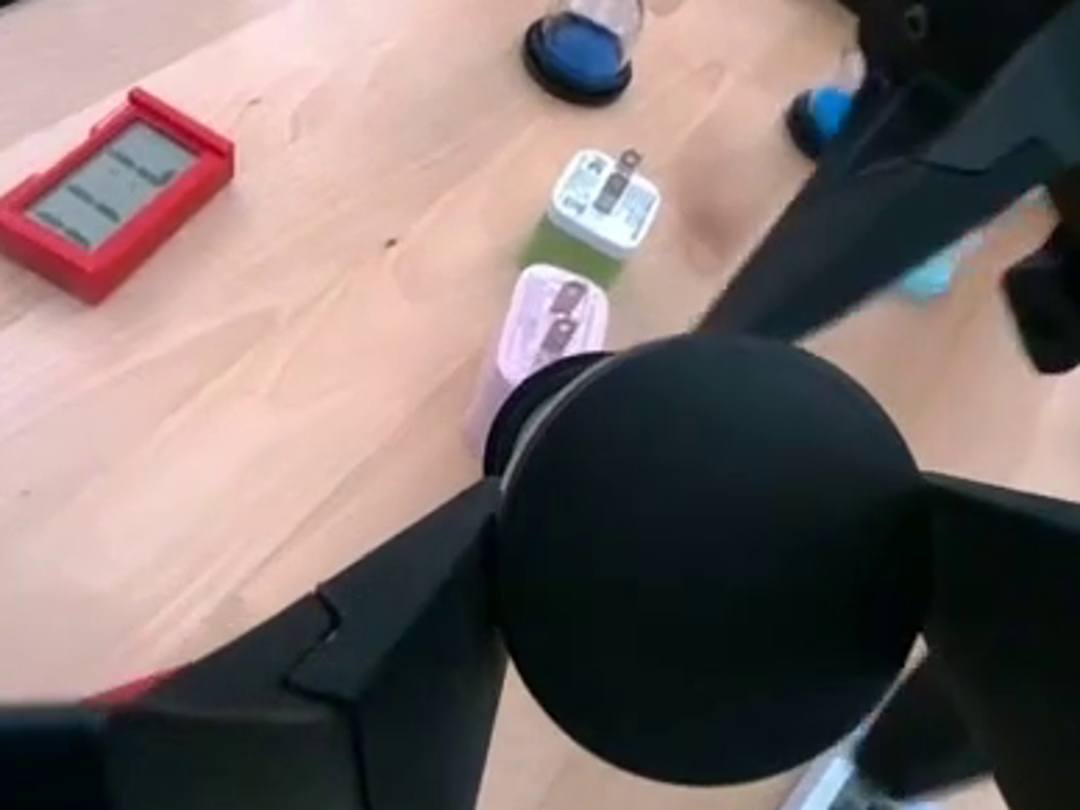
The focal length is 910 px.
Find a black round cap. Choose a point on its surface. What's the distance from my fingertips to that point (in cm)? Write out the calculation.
Where the fingertips would meet: at (724, 520), depth: about 10.9 cm
Black round cap: at (708, 566), depth: about 9.1 cm
Ahead = object depth - fingertip depth = 9.1 - 10.9 = -1.8 cm
Right of the fingertips: about -0.3 cm
Down from the fingertips: about 0.1 cm
Total distance = sqrt(ahead^2 + right^2 + down^2) = sqrt((-1.8)^2 + (-0.3)^2 + 0.1^2) = 1.8 cm
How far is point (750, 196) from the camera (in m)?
0.38
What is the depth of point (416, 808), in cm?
7.0
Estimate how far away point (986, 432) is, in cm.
36.2
